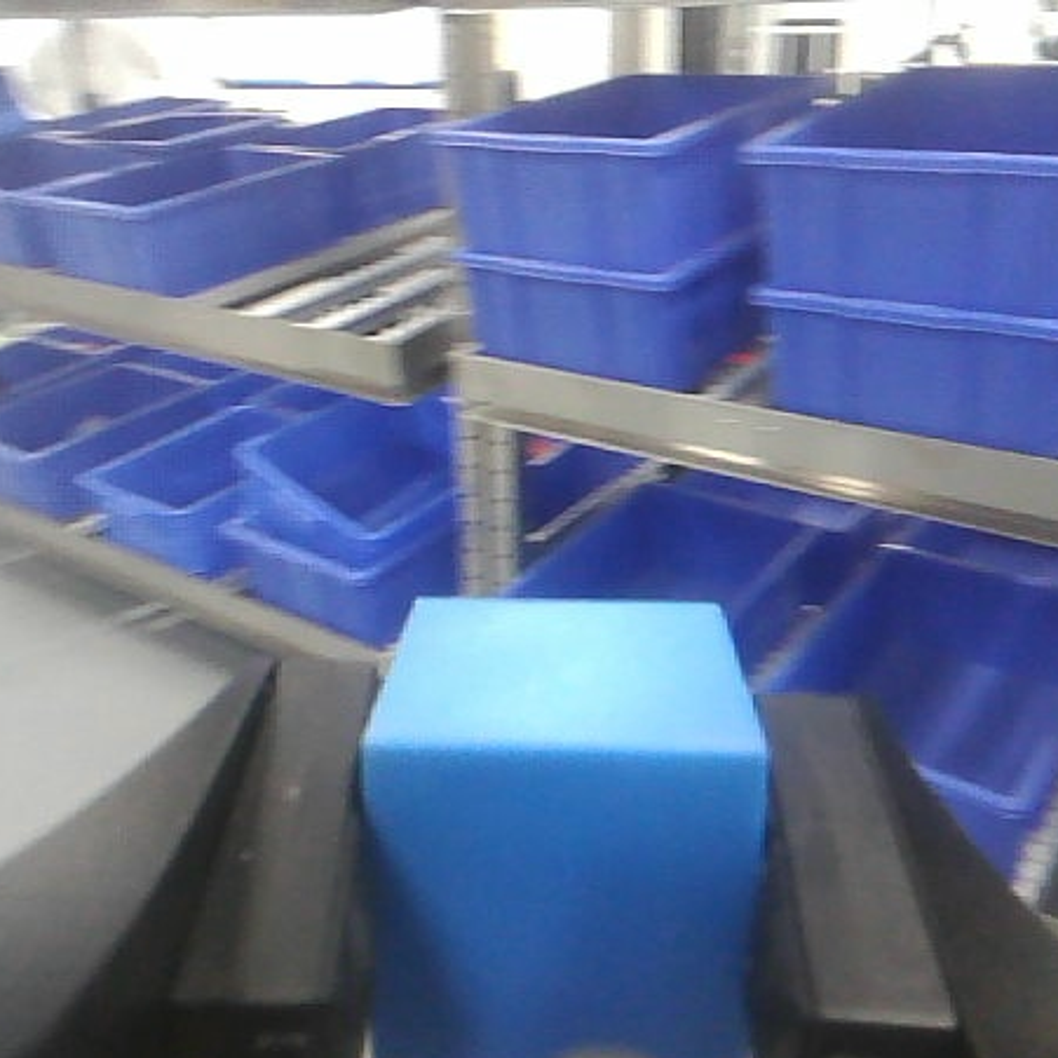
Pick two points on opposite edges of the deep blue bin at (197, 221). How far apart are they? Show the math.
True size ≈ 52.0 cm
Edges: (52, 257), (328, 190)
Size in pixels = √((328 - 52)² + (257 - 190)²) = 284 px
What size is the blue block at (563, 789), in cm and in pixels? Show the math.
True size ≈ 4.2 cm
Edges: (559, 1054), (567, 601)
Size in pixels = √((567 - 559)² + (1054 - 601)²) = 453 px
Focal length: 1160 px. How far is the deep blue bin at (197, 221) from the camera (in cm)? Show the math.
Depth = focal length · true size / size in pixels = 1160 · 52.0 / 284 = 212.4 cm
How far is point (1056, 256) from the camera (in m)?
1.08
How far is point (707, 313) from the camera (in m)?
1.44
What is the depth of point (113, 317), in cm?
208.1
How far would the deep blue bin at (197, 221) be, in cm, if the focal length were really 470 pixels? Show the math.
Depth = focal length · true size / size in pixels = 470 · 52.0 / 284 = 86.1 cm
